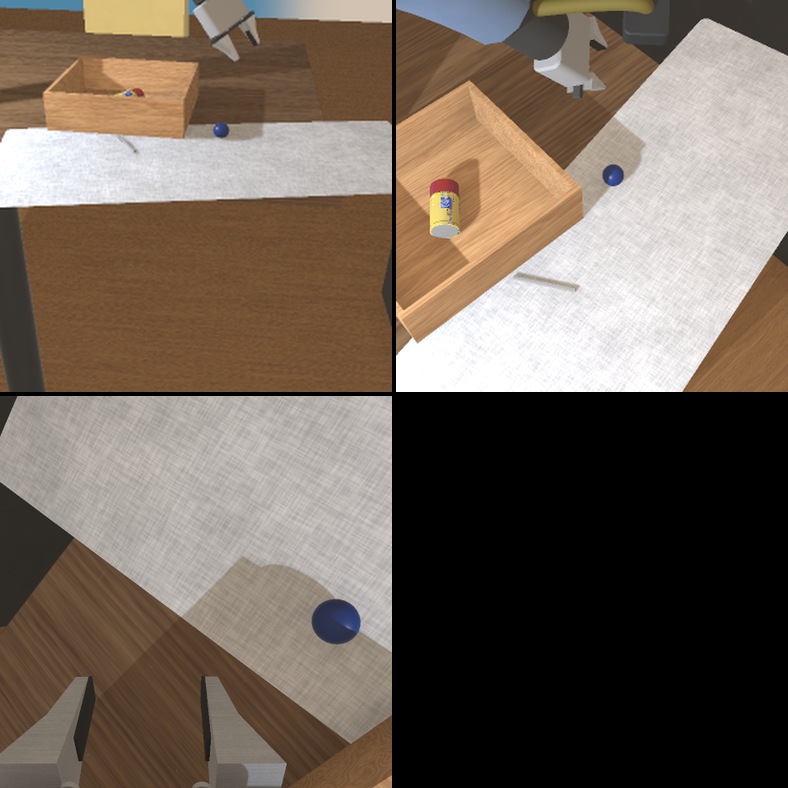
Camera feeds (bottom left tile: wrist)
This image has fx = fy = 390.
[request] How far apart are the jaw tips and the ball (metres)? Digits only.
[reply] 0.121
